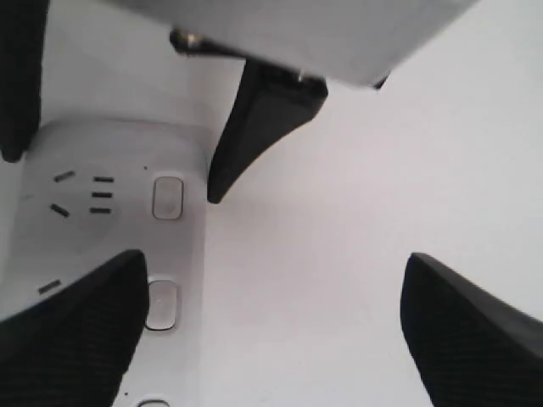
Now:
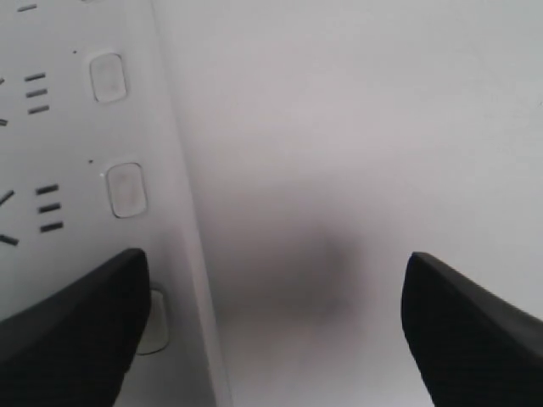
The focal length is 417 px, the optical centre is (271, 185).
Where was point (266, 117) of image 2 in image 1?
out of view
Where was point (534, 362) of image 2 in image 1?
on the gripper
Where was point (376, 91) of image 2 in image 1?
out of view
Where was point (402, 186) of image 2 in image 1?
out of view
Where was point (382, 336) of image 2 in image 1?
out of view
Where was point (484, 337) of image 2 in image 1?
on the gripper
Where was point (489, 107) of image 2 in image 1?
out of view
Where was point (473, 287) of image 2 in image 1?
on the gripper
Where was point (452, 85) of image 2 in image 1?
out of view
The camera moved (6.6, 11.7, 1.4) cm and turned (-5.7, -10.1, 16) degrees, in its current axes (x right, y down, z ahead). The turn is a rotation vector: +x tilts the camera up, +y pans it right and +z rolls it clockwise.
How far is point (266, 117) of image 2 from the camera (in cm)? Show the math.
Match in image 1: out of view, so can't triangulate
Depth by eye ≈ 17.1 cm
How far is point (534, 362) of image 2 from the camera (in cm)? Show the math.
Match in image 1: it moves with the camera, so can't triangulate
Depth by eye ≈ 6.5 cm
